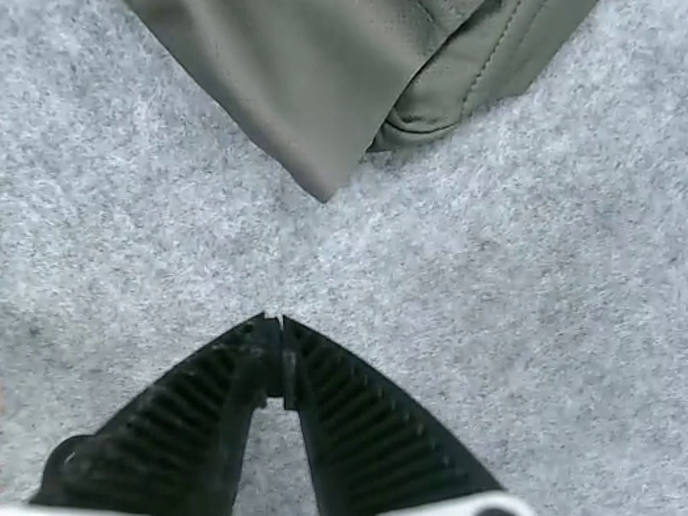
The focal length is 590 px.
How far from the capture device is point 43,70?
17.0cm

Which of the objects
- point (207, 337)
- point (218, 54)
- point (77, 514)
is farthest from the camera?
point (207, 337)

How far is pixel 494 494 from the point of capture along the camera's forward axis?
0.275 ft

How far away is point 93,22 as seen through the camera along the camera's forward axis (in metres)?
0.167

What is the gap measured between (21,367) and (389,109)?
0.154 m

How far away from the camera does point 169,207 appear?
0.191m

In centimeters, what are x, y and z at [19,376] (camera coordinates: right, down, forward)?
(-11.4, 4.2, 20.6)

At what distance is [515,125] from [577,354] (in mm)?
99

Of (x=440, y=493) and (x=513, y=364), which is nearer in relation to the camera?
(x=440, y=493)

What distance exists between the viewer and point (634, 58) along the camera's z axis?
0.196 m

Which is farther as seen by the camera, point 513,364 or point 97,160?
point 513,364

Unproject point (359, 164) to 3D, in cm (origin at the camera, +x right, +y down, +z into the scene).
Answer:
(0.5, -3.1, 19.5)

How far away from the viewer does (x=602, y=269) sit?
0.226 m

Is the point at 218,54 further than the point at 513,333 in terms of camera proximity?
No

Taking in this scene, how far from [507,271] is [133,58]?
0.146 m

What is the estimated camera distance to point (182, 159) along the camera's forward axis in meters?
0.186

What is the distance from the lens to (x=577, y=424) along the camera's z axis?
0.256 meters

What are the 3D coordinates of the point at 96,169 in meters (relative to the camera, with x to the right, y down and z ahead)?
(-0.077, -0.028, 0.183)

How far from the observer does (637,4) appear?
0.189 meters

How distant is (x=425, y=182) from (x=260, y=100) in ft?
0.202

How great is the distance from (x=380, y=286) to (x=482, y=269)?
38 mm

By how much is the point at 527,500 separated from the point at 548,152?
0.158m

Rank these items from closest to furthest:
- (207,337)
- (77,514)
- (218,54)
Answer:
(77,514)
(218,54)
(207,337)
